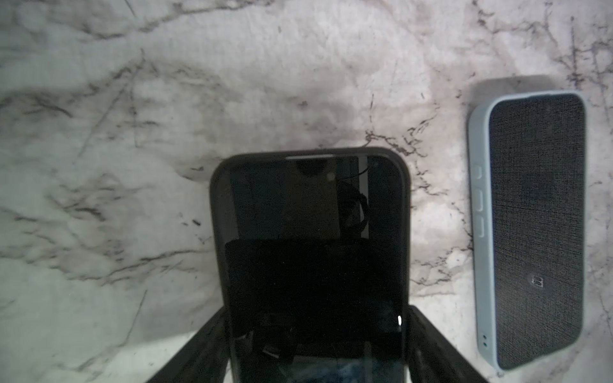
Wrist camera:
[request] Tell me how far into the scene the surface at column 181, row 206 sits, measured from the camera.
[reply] 0.092 m.
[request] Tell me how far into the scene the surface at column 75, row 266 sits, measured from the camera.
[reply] 0.085 m.
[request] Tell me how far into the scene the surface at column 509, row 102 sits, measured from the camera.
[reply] 0.110 m.
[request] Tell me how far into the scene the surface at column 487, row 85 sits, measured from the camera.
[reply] 0.121 m.
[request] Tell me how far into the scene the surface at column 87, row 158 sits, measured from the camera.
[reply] 0.084 m.
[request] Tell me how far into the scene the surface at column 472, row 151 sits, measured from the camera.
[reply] 0.116 m.
